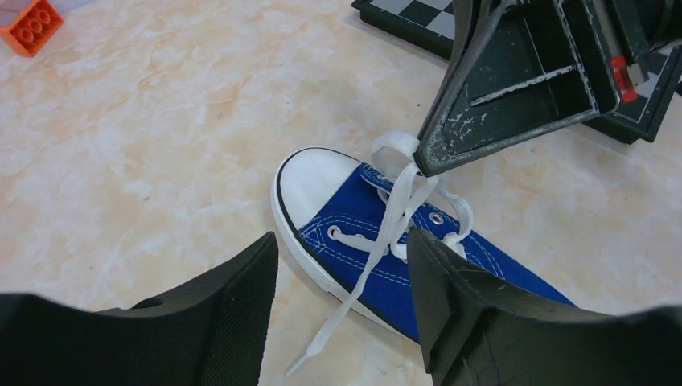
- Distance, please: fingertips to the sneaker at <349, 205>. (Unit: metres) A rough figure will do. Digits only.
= 0.09
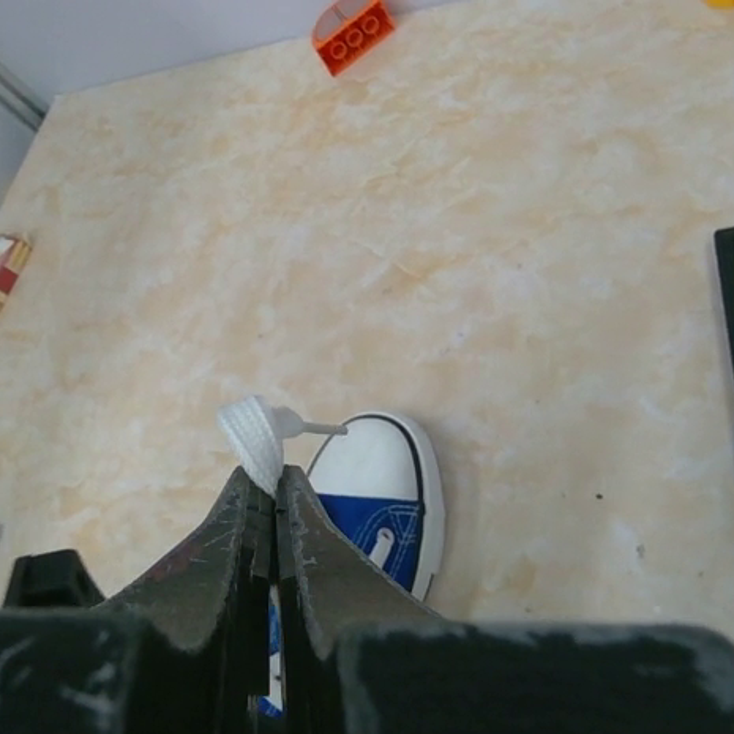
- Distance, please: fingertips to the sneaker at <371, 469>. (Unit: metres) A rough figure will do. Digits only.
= 0.22
